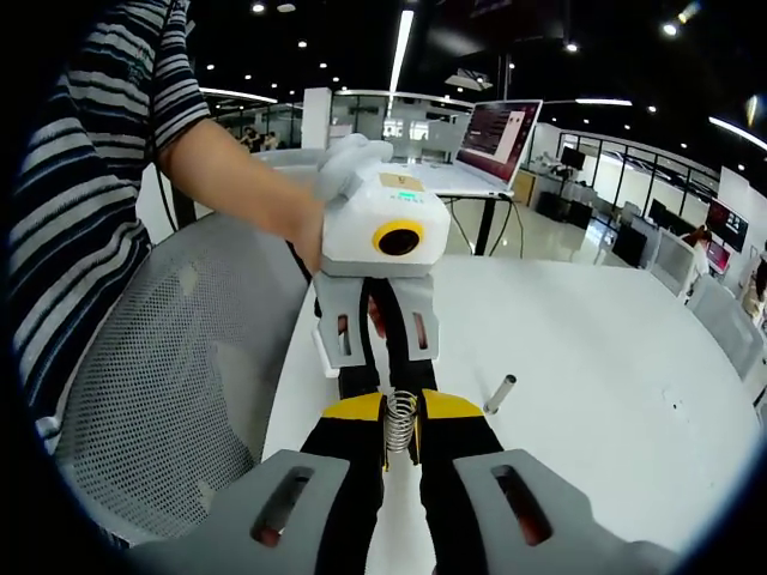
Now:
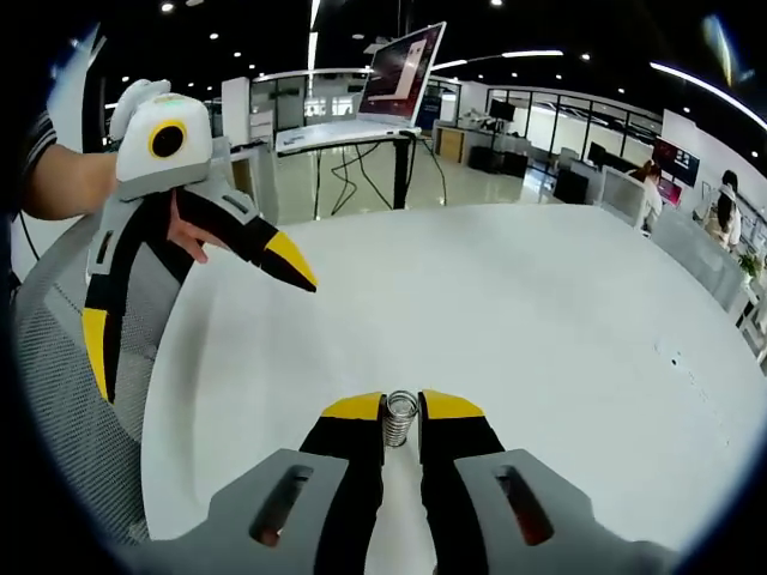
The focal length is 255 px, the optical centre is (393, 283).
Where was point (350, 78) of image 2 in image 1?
[429, 105]
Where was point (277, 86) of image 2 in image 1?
[358, 103]
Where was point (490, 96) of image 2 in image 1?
[562, 141]
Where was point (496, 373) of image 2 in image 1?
[549, 387]
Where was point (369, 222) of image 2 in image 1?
[465, 265]
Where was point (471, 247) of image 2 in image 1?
[540, 299]
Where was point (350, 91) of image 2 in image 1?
[428, 118]
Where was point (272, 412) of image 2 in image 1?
hidden
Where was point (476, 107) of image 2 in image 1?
[548, 151]
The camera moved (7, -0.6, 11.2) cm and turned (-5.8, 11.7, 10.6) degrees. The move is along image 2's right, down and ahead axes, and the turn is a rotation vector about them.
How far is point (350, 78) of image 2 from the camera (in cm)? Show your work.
Match in image 1: (429, 105)
Lens distortion: too large to triangulate
Depth: about 401.8 cm
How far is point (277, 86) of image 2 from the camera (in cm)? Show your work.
Match in image 1: (358, 103)
Lens distortion: too large to triangulate
Depth: about 369.3 cm
